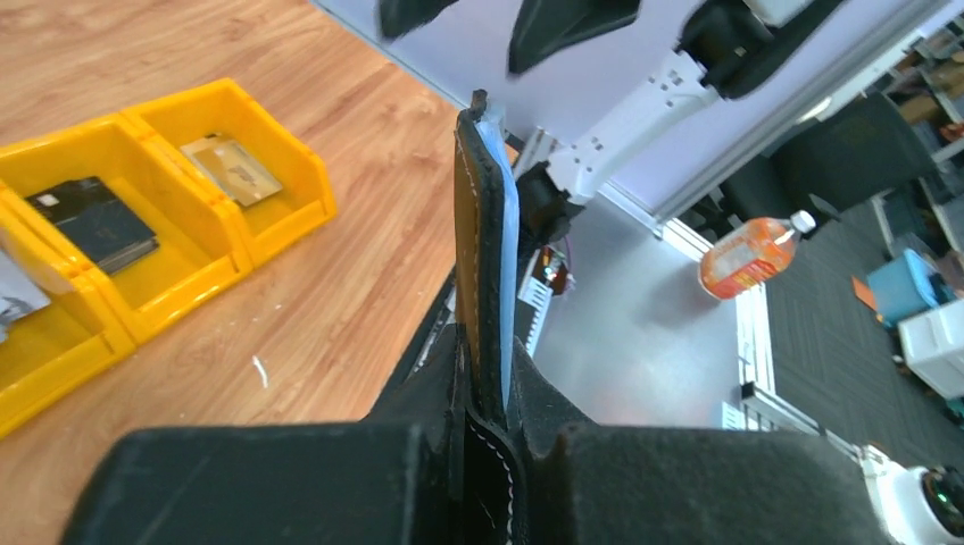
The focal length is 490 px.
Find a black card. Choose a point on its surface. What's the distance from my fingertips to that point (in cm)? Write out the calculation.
Where the fingertips would meet: pixel (488, 338), depth ~ 14.9 cm
Black card: pixel (94, 223), depth ~ 43.8 cm
Ahead = object depth - fingertip depth = 43.8 - 14.9 = 28.9 cm
Right of the fingertips ~ -35.7 cm
Down from the fingertips ~ -6.8 cm
Straight-line distance = sqrt(ahead**2 + right**2 + down**2) = sqrt(28.9**2 + (-35.7)**2 + (-6.8)**2) = 46.4 cm
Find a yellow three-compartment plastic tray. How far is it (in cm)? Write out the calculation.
Location: (194, 293)
Opposite edges: (53, 133), (175, 320)
Size in pixels = sqrt((175 - 53)**2 + (320 - 133)**2) = 223 px
Actual size ~ 18.7 cm
Distance = focal length * actual size / size in pixels = 490 * 18.7 / 223 = 41.1 cm
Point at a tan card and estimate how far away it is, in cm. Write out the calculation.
Location: (232, 169)
Opposite edges: (200, 139), (265, 197)
Size in pixels = sqrt((265 - 200)**2 + (197 - 139)**2) = 87 px
Actual size ~ 9.8 cm
Distance = focal length * actual size / size in pixels = 490 * 9.8 / 87 = 55.2 cm
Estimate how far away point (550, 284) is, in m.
0.724
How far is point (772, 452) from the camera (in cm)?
3.4
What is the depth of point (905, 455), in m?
2.618
